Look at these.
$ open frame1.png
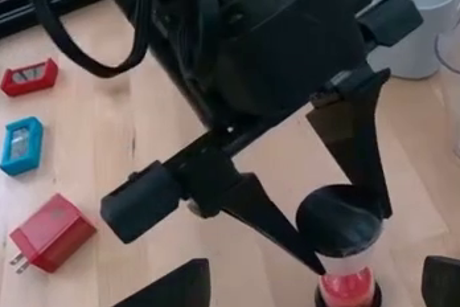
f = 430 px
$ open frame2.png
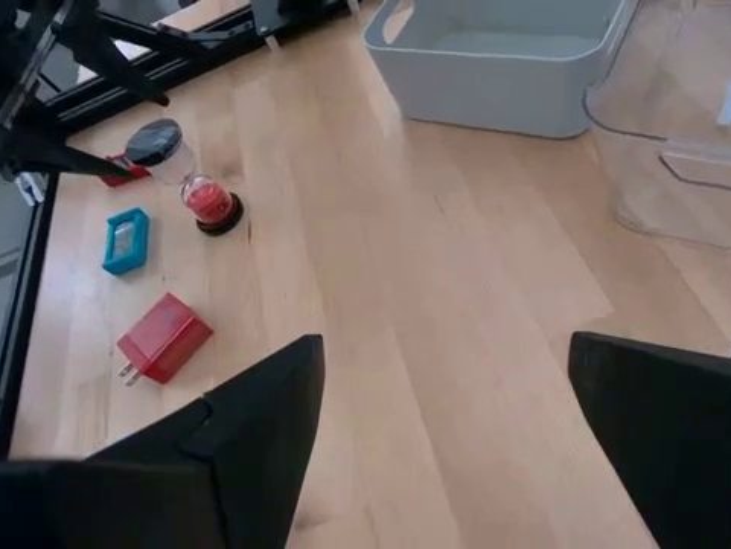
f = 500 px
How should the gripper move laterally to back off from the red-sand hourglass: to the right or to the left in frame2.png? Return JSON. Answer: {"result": "right"}
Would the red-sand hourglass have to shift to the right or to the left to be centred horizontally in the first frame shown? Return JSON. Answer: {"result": "left"}
